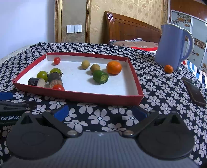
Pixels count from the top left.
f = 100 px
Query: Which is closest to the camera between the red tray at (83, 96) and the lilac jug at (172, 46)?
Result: red tray
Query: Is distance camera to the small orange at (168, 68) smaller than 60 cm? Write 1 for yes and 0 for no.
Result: 1
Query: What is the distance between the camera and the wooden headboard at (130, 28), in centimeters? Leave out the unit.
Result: 130.8
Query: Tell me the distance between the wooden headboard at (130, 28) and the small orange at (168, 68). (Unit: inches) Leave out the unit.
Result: 49.9
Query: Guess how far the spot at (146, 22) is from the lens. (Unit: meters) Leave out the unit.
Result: 1.566
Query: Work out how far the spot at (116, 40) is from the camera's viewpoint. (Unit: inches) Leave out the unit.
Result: 47.8
